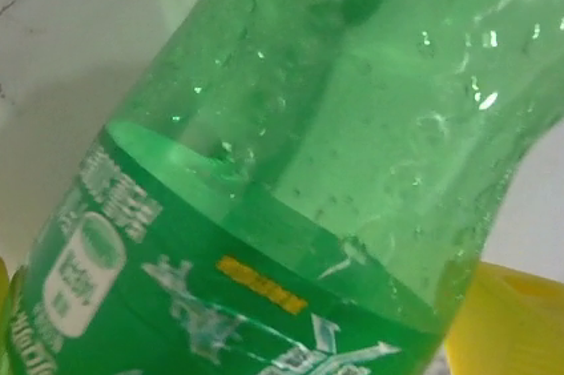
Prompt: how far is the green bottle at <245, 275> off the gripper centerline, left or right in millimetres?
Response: 3 to the right

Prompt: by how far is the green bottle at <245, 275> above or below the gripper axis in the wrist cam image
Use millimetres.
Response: 25 up

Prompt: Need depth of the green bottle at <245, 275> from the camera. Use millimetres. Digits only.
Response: 63

